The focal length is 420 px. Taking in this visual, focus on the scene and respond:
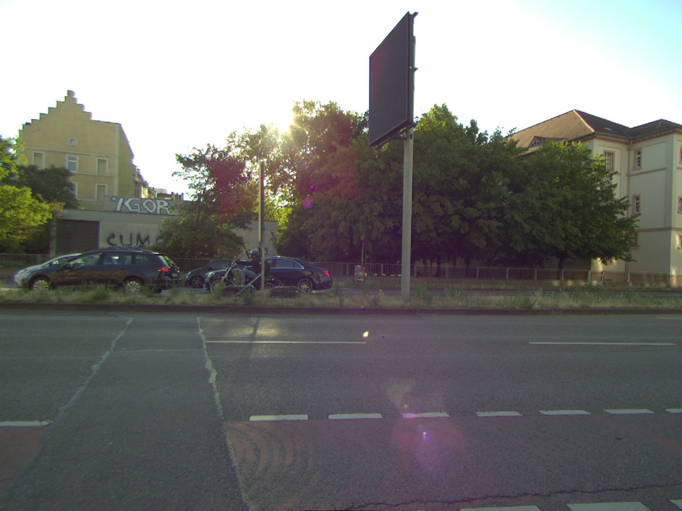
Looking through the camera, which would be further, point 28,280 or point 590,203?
point 590,203

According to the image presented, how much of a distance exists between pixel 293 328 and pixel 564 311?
26.2 feet

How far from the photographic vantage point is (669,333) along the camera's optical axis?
8.67m

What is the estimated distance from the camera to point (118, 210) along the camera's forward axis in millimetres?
35821

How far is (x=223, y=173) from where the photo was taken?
2701 cm

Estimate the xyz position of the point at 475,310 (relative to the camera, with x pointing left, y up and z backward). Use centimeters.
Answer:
(-354, -140, -1102)

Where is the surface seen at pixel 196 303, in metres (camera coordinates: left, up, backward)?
(3.42, -1.09, -9.93)

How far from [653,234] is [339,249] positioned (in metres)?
27.2

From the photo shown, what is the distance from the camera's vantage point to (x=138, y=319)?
27.5 ft

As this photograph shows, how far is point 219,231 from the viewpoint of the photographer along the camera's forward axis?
89.0ft

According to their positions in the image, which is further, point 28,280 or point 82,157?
point 82,157

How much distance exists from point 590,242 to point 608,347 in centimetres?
2652

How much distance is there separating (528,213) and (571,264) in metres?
15.2

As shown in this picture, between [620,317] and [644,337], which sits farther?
[620,317]

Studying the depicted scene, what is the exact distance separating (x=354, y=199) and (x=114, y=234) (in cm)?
2119

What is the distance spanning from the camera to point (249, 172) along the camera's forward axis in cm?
7071

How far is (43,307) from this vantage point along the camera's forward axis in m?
9.52

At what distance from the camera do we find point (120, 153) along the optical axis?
199ft

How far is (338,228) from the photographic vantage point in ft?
85.9

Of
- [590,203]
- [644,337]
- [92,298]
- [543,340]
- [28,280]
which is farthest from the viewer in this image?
[590,203]

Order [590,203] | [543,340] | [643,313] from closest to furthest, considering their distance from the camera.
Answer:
[543,340] → [643,313] → [590,203]

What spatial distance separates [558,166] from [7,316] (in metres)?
33.2

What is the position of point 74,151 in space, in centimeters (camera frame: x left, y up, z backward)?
(3675, 1380, -5826)
